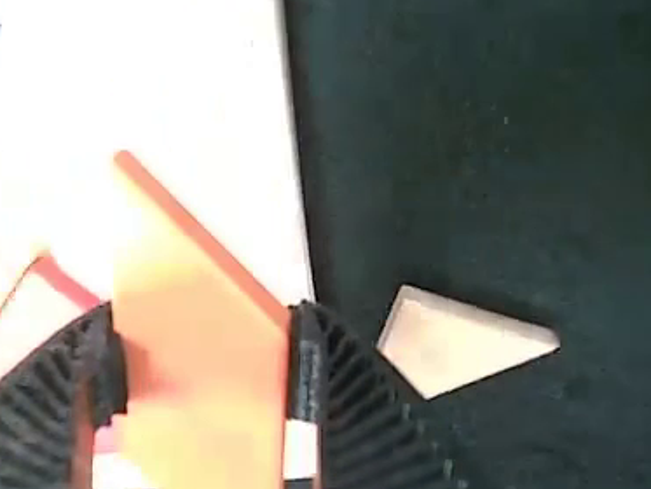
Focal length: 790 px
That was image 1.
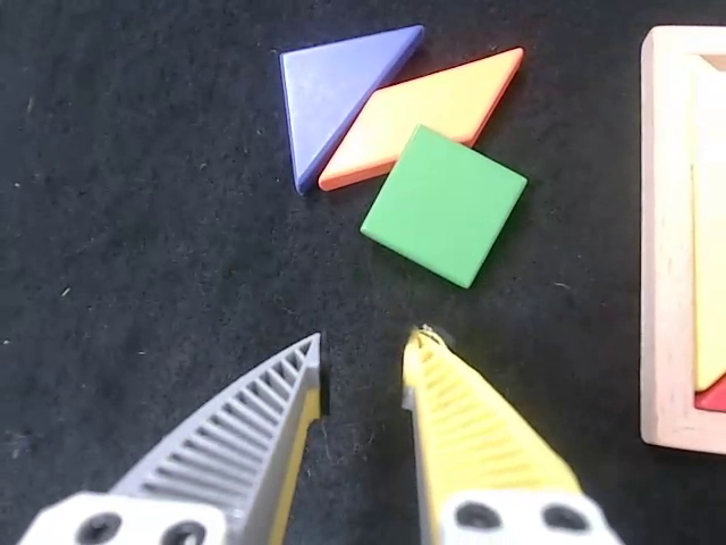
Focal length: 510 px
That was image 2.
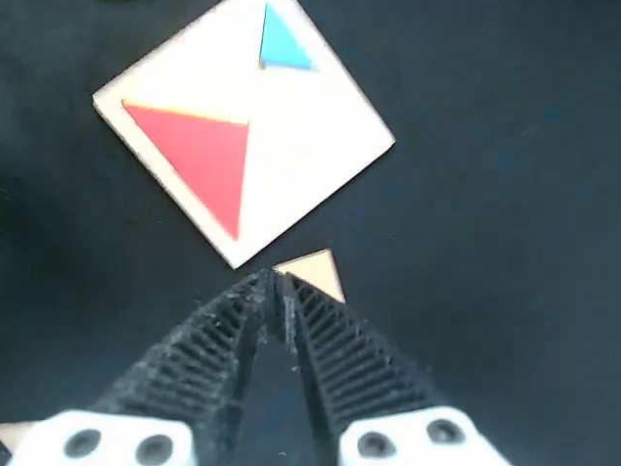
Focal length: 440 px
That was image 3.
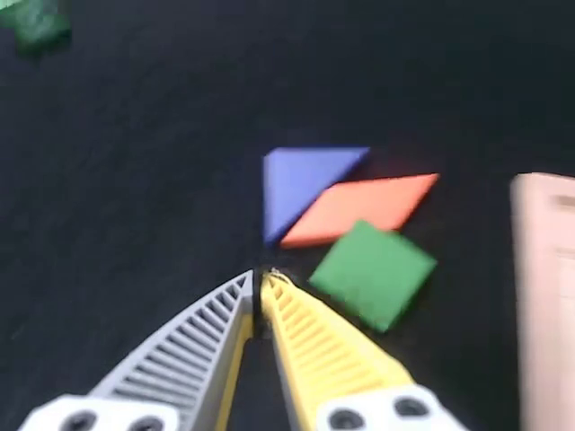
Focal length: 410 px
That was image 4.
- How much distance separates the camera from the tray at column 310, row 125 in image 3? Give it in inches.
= 10.2
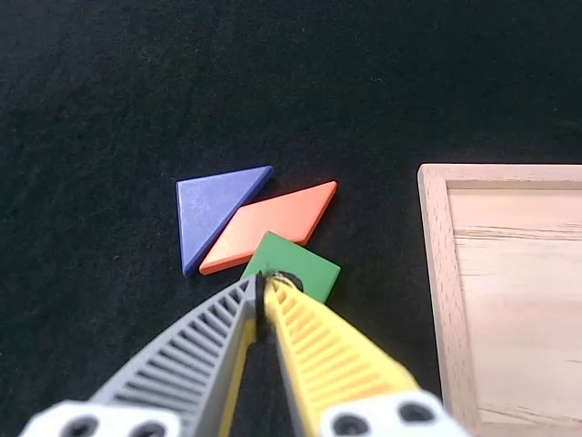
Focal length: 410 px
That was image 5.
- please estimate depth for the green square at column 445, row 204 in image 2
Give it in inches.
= 5.7
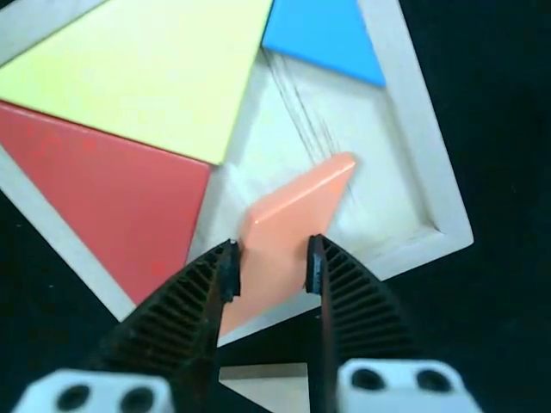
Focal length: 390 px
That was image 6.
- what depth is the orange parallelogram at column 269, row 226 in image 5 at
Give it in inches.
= 7.2
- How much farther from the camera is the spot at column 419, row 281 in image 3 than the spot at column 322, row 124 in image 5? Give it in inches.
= 2.9
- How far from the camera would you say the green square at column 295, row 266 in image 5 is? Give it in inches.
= 6.7
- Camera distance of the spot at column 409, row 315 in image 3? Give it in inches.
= 11.5
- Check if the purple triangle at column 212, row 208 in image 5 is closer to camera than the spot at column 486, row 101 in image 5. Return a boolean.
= true
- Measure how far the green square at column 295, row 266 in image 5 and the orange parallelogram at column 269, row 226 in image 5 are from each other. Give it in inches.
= 0.9
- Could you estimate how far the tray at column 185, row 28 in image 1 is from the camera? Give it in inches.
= 6.4
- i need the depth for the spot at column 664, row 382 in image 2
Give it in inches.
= 5.3
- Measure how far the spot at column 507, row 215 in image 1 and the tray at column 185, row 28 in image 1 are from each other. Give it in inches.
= 3.1
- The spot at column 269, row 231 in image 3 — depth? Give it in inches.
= 10.2
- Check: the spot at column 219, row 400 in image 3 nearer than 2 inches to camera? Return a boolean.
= false
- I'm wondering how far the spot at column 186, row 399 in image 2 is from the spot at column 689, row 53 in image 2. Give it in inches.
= 7.2
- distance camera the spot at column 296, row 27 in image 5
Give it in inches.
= 9.9
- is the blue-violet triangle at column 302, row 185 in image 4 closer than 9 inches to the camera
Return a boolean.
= true
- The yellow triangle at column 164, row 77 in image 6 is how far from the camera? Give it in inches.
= 4.0
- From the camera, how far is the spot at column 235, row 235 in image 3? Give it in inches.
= 10.1
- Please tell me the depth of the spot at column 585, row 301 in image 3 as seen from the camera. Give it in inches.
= 12.3
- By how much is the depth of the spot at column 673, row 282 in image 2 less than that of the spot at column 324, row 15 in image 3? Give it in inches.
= 4.6
